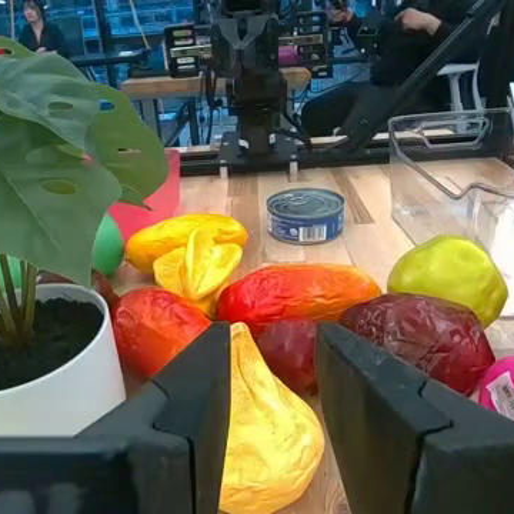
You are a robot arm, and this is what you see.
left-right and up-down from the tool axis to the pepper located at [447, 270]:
5.1 inches right, 2.2 inches down.
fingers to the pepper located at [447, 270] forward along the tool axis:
7.5 inches.
